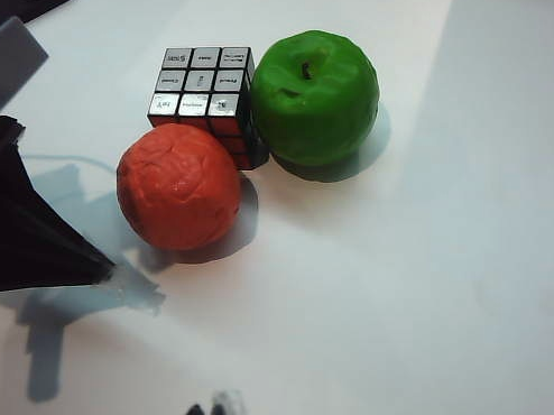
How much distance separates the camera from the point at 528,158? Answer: approx. 32.9 centimeters
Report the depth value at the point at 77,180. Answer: approx. 36.4 centimeters
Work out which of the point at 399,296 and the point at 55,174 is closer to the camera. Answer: the point at 399,296
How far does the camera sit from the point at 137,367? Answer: approx. 29.3 centimeters
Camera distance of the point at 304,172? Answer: approx. 34.4 centimeters
